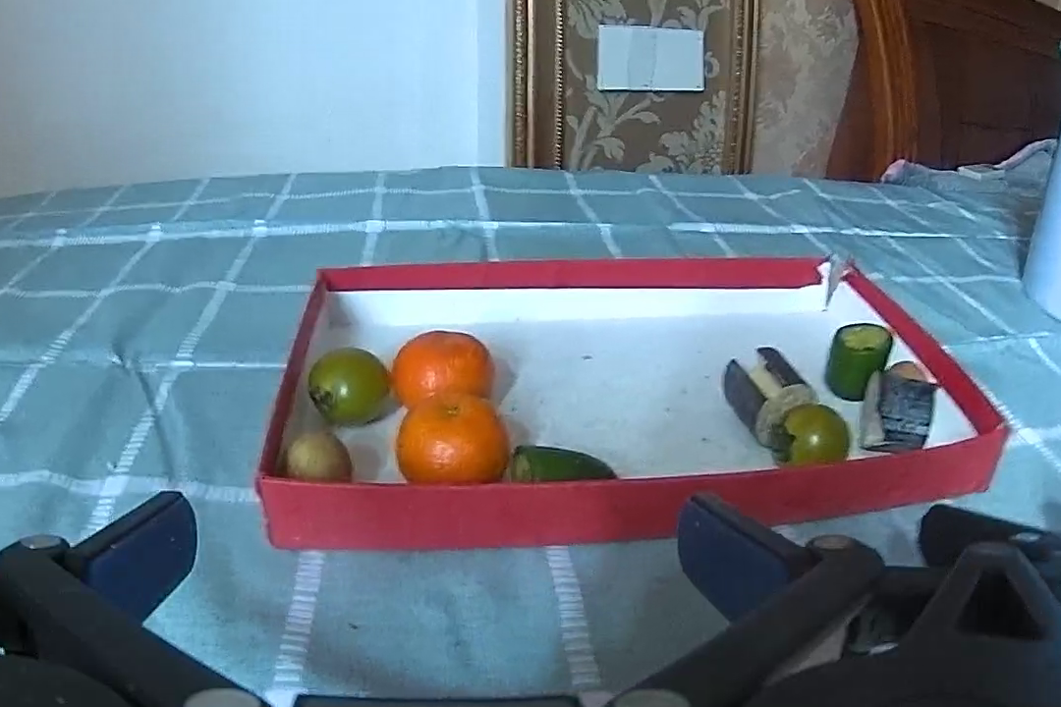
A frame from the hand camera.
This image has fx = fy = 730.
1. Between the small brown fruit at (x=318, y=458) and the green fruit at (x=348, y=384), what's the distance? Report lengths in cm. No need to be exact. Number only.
5
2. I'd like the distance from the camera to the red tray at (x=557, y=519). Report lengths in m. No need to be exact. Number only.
0.24
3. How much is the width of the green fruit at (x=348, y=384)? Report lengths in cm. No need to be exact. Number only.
4
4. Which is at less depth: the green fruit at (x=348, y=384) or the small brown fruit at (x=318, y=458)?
small brown fruit
